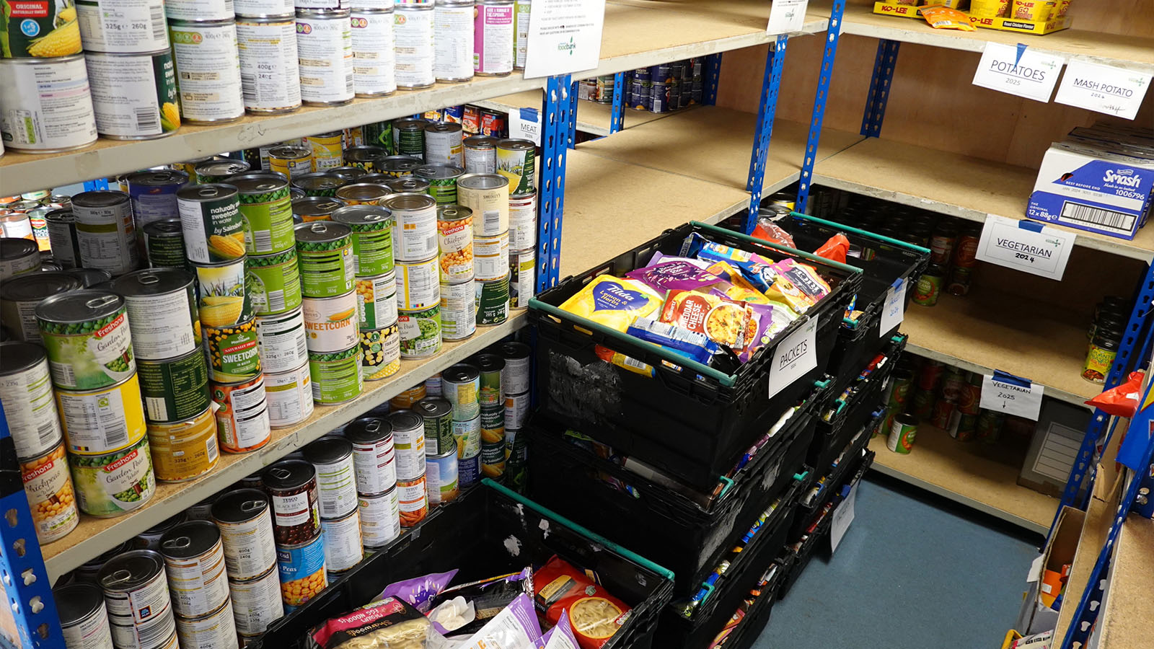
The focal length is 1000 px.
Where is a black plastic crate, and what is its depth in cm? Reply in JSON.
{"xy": [680, 388], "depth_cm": 139.3}
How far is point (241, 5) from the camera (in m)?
0.984
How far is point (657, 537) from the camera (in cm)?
156.3
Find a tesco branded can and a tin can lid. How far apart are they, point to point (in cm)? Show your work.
Tesco branded can: pixel (208, 69), depth: about 95.5 cm
Tin can lid: pixel (153, 282), depth: about 101.6 cm
Difference across the image: about 21.6 cm
Depth difference = 101.6 - 95.5 = 6.1 cm
Straight-line distance = sqrt(difference across the image^2 + depth difference^2) = sqrt(21.6^2 + 6.1^2) = 22.4 cm
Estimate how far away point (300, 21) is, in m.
1.035
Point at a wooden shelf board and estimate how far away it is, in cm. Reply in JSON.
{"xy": [262, 457], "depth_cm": 114.1}
